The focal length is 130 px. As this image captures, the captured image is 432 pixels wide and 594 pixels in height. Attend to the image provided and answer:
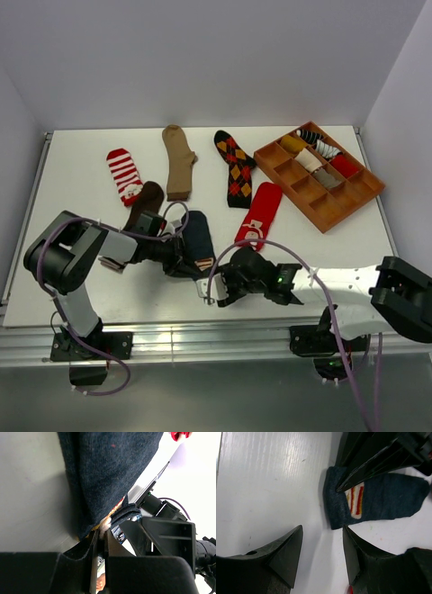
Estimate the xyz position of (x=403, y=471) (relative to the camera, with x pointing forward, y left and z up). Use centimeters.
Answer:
(23.4, -13.6, 7.3)

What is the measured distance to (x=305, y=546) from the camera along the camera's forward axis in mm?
173

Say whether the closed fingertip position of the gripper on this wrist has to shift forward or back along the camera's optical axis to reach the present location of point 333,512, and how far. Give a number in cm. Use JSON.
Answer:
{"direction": "forward", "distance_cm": 2.1}

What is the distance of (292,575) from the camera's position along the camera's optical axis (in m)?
0.11

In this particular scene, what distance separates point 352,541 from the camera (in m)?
0.10

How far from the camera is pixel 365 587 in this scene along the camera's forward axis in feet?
0.22

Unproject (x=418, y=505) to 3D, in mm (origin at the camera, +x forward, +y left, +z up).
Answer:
(250, -175, 13)

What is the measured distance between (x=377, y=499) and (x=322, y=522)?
0.303ft

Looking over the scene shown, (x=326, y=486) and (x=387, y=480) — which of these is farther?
(x=387, y=480)

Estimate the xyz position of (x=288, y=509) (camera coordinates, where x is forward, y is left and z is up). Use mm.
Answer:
(154, 44, 3)

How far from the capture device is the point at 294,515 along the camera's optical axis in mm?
158

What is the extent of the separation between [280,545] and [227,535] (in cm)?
7.8

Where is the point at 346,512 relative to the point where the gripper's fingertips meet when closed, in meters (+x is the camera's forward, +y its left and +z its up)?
(0.026, -0.032, 0.018)

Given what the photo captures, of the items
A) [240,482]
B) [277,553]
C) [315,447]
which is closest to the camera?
[277,553]

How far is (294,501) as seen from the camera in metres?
0.15

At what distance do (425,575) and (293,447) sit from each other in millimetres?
154

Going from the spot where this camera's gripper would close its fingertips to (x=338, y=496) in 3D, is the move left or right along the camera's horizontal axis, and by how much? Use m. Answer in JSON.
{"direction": "right", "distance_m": 0.020}

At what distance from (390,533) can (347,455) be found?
0.17m

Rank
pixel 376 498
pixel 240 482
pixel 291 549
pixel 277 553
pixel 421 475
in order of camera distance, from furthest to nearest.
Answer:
pixel 421 475 > pixel 376 498 > pixel 240 482 > pixel 291 549 > pixel 277 553

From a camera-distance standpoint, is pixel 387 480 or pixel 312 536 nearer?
pixel 312 536

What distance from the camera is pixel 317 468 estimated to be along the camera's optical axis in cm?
16.0

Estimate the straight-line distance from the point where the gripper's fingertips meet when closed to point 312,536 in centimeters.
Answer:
3.1

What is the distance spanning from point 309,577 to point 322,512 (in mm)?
92

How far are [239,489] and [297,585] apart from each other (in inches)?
5.39

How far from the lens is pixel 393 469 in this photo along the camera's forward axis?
164mm

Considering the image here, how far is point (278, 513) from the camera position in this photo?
0.15 meters
